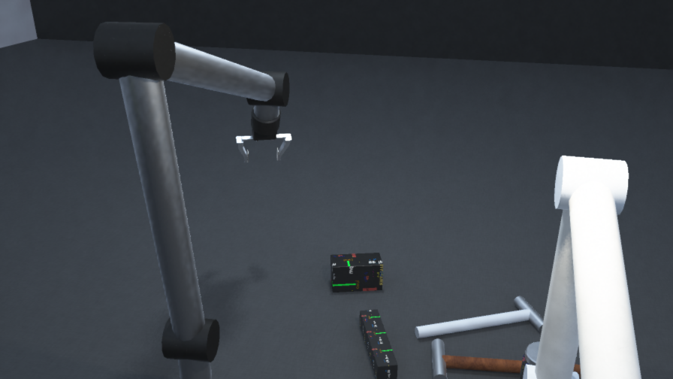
* **the spot at pixel (647, 308) → the hammer @ (484, 321) length:** 0.4 m
* **the hammer @ (484, 321) depth (from camera):** 1.3 m
* **the box @ (378, 345) distance to camera:** 1.2 m
* **deeper of the spot at pixel (647, 308) and the spot at pixel (286, 162):** the spot at pixel (286, 162)
